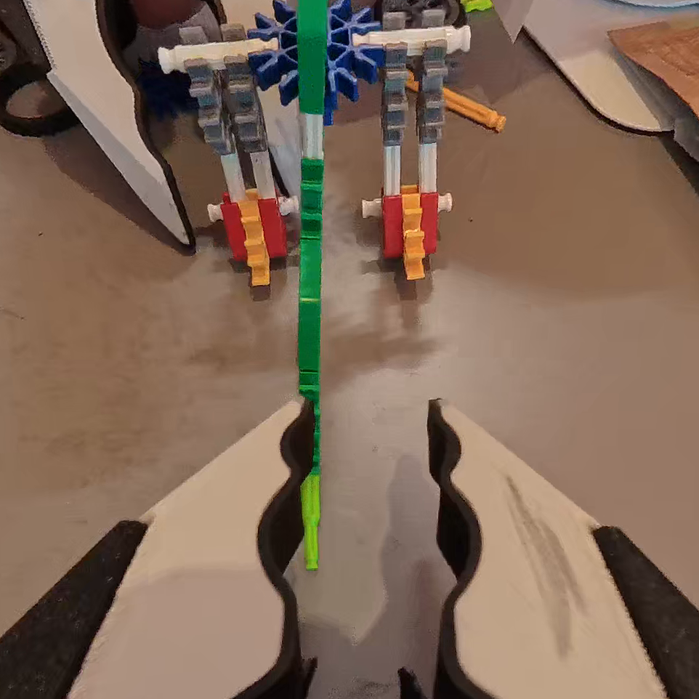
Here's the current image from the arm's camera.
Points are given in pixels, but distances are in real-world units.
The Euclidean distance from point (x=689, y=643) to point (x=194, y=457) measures 15.8 centimetres.
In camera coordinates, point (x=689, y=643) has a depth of 6.7 centimetres.
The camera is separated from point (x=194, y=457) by 19.3 centimetres.
